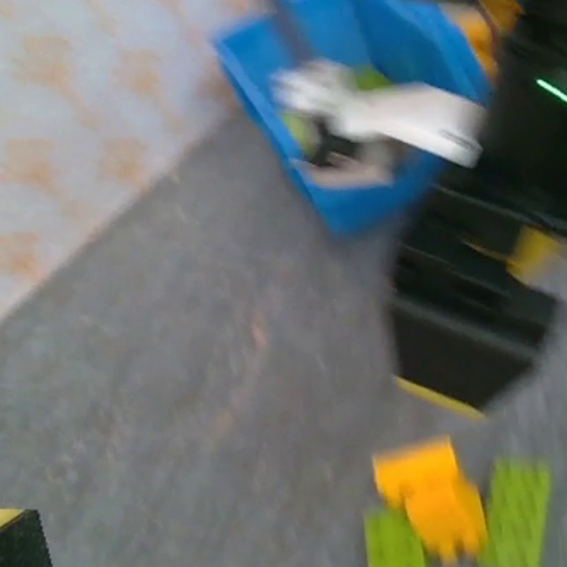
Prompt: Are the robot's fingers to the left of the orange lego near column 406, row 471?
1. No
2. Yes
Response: 2. Yes

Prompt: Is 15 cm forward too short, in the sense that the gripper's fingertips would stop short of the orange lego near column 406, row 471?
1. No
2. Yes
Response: 2. Yes

